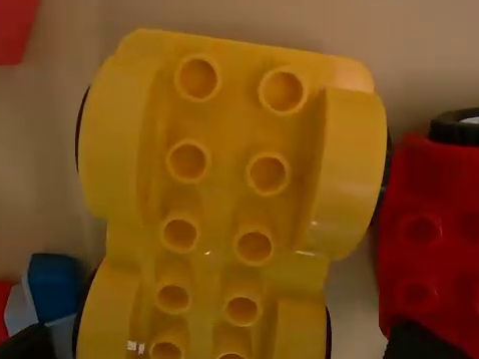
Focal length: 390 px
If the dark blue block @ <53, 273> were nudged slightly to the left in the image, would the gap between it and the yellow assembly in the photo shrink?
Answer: No.
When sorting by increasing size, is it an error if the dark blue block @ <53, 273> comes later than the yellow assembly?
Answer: Yes.
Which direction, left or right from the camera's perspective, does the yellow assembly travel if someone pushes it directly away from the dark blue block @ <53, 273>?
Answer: Right.
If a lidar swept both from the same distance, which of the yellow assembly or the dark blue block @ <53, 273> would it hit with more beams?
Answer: The yellow assembly.
